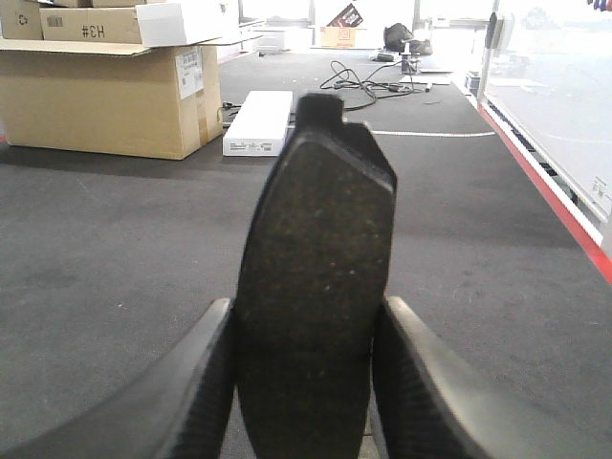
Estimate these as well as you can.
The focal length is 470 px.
point (197, 443)/point (387, 146) closer to camera	point (197, 443)
camera range to point (148, 150)	107.6 cm
point (423, 264) depth (from camera)	66.6 cm
distance from camera to point (501, 157)	111.0 cm
